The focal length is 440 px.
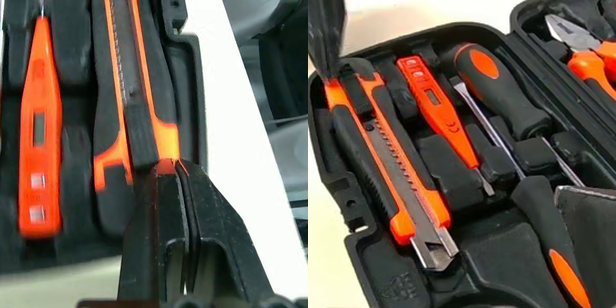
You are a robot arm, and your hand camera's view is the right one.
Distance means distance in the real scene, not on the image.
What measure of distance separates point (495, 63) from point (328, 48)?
4.06 inches

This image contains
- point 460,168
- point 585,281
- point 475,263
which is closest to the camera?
point 585,281

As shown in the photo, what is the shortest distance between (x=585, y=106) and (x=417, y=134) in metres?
0.097

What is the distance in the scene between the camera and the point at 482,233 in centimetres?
22.5

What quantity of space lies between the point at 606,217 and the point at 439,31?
9.75 inches

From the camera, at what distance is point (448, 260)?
0.666 ft

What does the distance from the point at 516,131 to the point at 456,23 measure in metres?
0.103

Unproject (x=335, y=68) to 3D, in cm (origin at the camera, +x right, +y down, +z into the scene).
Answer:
(-7.6, -5.2, 26.5)

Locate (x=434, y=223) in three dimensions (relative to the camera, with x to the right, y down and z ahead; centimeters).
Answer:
(-1.3, 3.3, 21.1)

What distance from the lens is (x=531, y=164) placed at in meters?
0.240

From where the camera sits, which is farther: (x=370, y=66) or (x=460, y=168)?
(x=370, y=66)

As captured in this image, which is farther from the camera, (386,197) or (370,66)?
(370,66)

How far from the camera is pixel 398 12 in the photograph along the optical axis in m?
0.382

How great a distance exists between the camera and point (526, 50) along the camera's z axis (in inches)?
11.80

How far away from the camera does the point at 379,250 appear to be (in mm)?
204

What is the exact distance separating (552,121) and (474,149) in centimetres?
4.6

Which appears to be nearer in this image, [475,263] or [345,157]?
[475,263]

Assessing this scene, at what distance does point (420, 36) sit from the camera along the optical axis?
1.006 feet

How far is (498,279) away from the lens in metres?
0.196

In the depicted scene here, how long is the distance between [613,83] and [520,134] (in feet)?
0.261

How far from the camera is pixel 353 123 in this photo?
247 mm

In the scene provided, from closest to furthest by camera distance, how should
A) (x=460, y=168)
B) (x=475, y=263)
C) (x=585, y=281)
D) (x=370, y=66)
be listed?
1. (x=585, y=281)
2. (x=475, y=263)
3. (x=460, y=168)
4. (x=370, y=66)

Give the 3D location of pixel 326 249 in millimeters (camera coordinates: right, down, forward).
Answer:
(-72, 51, 228)
